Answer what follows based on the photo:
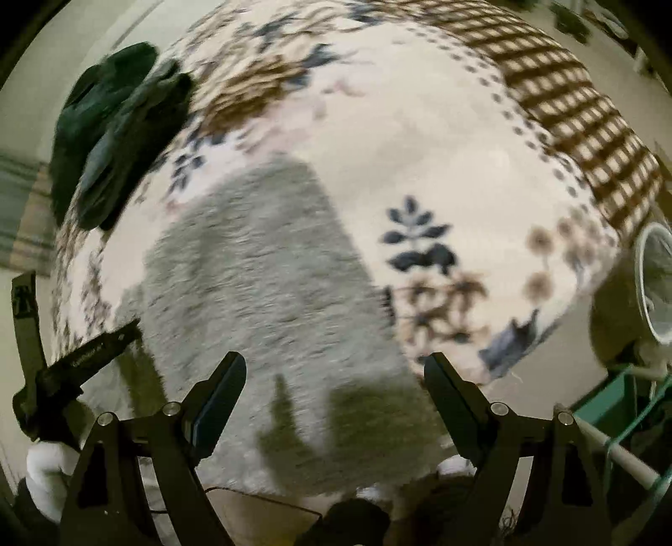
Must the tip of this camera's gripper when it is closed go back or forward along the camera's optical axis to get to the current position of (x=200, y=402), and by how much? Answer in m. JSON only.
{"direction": "back", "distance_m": 0.053}

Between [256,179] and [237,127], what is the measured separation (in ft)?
0.32

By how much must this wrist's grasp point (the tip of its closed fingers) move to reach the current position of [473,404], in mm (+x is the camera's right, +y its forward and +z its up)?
(47, -57, -5)

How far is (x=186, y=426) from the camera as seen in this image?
0.208 feet

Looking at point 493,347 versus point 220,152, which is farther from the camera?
point 220,152

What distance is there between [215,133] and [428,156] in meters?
0.28

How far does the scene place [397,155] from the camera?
0.710ft

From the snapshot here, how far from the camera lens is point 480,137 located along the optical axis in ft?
0.64

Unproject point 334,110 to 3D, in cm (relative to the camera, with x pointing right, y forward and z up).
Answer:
(0.1, 22.8, 17.8)

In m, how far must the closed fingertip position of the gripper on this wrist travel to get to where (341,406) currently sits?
0.11

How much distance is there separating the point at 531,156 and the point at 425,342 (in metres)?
0.21

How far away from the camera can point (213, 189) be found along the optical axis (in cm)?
27.4

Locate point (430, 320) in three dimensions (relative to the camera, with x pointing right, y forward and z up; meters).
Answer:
(0.080, 0.204, -0.031)

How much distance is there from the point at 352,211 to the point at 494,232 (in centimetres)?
13.1

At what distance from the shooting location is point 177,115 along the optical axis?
1.016 ft

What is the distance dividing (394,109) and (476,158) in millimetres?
93

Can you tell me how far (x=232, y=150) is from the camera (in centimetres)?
26.9

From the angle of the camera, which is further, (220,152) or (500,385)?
(220,152)

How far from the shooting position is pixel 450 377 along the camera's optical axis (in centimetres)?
9.0

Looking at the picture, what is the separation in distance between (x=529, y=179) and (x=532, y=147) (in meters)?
0.04

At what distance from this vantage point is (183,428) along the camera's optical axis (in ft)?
0.21

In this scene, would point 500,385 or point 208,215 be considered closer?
point 500,385

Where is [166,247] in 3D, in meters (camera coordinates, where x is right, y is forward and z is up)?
(-0.221, 0.290, 0.046)

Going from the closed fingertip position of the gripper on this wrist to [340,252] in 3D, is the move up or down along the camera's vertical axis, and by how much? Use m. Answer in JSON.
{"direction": "up", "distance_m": 0.063}

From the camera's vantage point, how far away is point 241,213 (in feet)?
0.85
